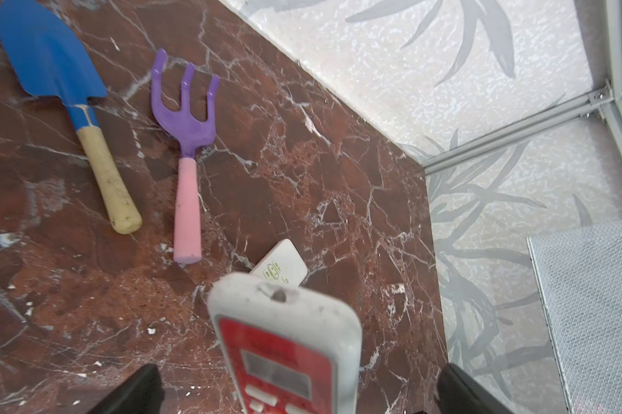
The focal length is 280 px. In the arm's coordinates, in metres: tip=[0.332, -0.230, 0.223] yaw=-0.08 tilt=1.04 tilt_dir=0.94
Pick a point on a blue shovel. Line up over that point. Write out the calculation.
Blue shovel: pixel (53, 65)
Where the gripper would land: (297, 383)
Error right in the picture ≈ -0.104 m
Error up in the picture ≈ 0.216 m
Picture right, in the arm's axes = (cos(yaw), sin(yaw)) = (cos(-0.08), sin(-0.08)) = (0.997, -0.080)
Picture up, in the arm's axes = (-sin(yaw), cos(yaw)) = (0.080, 0.997)
Move = error right × picture right + error up × picture up = -0.104 × (0.997, -0.080) + 0.216 × (0.080, 0.997) = (-0.086, 0.224) m
Goal = tip + move = (0.332, -0.230) + (-0.086, 0.224) = (0.246, -0.006) m
Distance to move = √((-0.086)² + 0.224²) = 0.240 m
Lined up before moving (within 0.02 m)? 0.240 ≥ 0.02, so no
